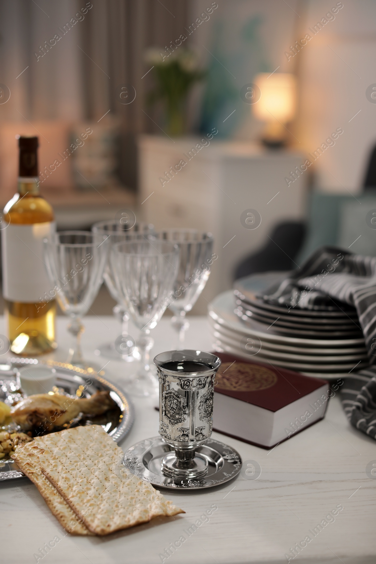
How wide must the gripper open to fit around the wine glass at (144, 294)?
1. 0.092 m
2. 0.065 m
2
How wide must the gripper open to fit around the maroon hardcover book?
1. 0.059 m
2. 0.128 m
2
How wide must the gripper open to fit around the warm glowing lamp?
1. 0.158 m
2. 0.324 m
1
How long is the wine glass at (144, 294) in actual size?
1. 0.195 m
2. 0.281 m
1
How far from the camera would you say the silver kiddush cup at (185, 409) is?
1. 0.563 m
2. 0.859 m
3. 0.369 m
2
Work out how long the silver seder plate at (158, 449) is.
1. 0.246 m
2. 0.496 m
3. 0.122 m
3
How long is the warm glowing lamp in actual size?
1. 0.159 m
2. 0.273 m
2
